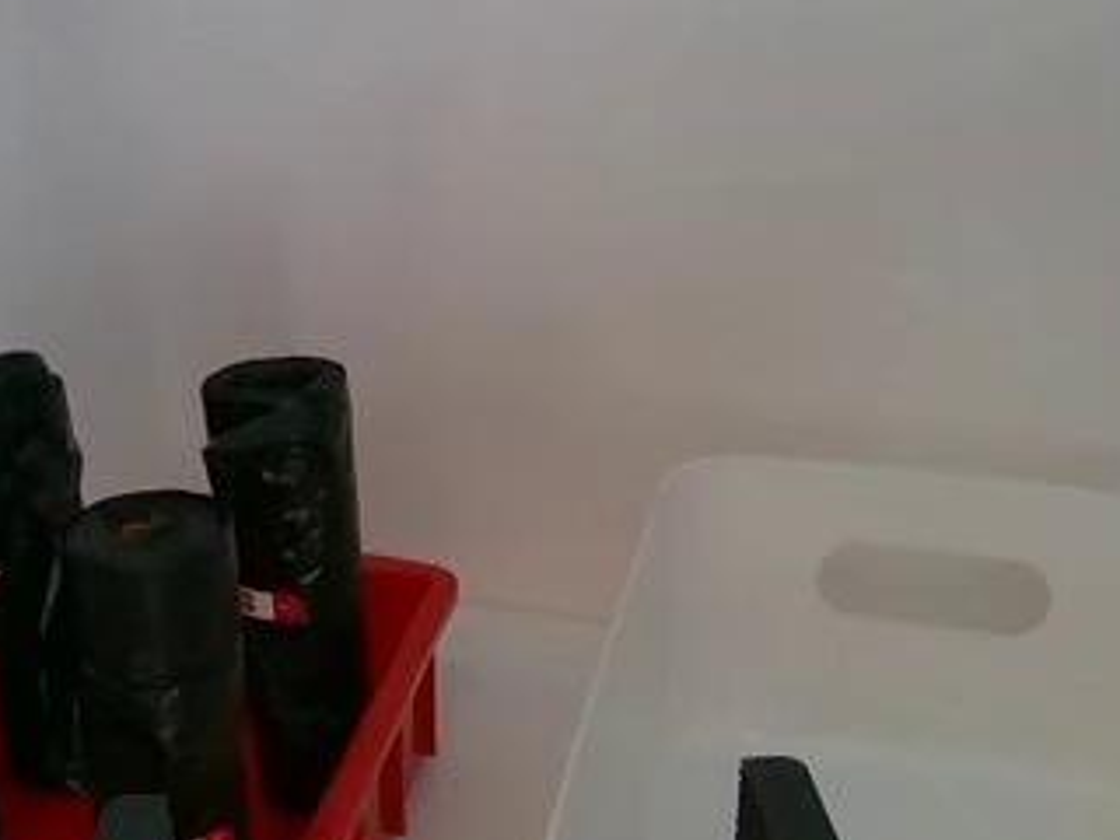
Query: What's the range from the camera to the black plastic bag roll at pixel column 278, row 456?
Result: 42.5 cm
